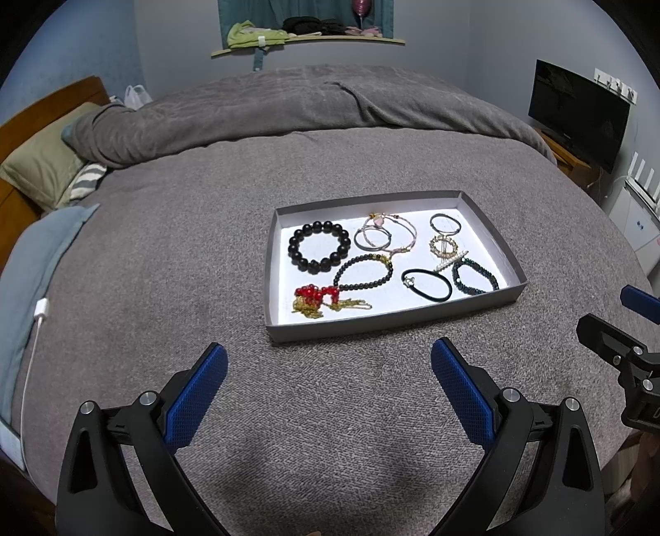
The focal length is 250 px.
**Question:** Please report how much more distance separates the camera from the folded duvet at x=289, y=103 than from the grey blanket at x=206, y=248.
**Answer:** around 264 millimetres

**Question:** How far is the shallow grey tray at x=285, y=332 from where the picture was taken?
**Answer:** around 232 millimetres

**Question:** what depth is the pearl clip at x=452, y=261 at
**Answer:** around 299 millimetres

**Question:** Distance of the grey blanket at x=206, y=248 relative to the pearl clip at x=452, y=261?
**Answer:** around 345 millimetres

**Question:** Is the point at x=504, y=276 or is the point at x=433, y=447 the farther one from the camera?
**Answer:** the point at x=504, y=276

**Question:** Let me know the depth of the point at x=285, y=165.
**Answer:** around 501 millimetres

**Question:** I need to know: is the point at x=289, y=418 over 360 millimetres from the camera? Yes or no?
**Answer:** no

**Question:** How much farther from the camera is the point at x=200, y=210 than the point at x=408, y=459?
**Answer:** around 254 millimetres

